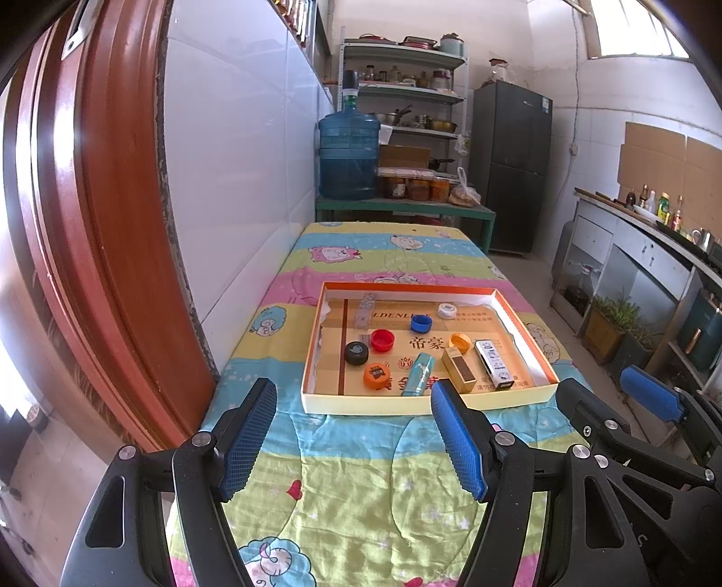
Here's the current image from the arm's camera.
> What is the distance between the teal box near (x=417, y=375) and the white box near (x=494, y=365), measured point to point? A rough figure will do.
0.11 metres
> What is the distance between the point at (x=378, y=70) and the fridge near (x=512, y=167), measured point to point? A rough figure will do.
1.38 metres
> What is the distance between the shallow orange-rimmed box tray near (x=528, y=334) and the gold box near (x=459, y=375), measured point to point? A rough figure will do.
0.14 metres
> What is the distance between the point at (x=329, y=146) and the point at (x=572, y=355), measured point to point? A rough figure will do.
1.51 metres
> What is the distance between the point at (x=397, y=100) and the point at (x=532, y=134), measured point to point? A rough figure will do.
1.16 metres
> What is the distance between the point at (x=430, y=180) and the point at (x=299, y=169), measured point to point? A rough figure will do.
0.66 metres
